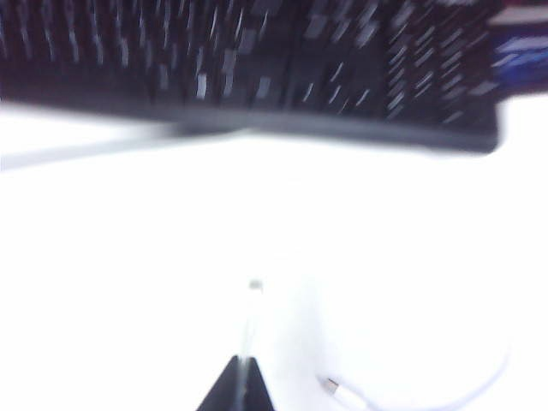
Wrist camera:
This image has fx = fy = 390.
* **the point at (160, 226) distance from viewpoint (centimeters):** 27
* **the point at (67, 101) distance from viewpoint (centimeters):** 28
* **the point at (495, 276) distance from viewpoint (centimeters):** 26
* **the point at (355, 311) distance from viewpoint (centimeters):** 25
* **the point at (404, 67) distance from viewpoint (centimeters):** 28
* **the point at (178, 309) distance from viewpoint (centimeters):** 25
